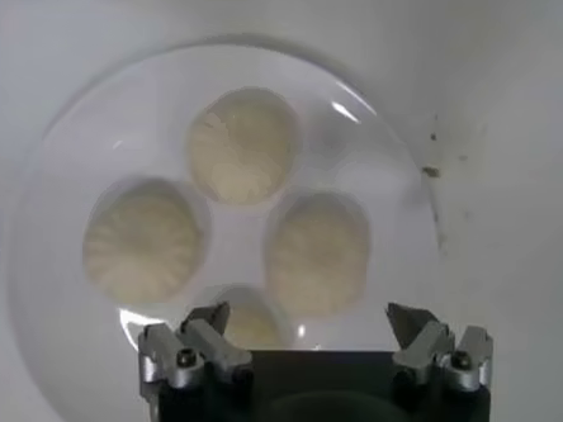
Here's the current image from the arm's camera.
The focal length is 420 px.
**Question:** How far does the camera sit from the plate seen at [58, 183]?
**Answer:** 11.5 inches

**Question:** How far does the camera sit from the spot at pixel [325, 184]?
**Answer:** 12.1 inches

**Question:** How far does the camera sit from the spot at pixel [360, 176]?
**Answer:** 12.1 inches

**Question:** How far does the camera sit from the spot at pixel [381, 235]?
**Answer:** 12.2 inches

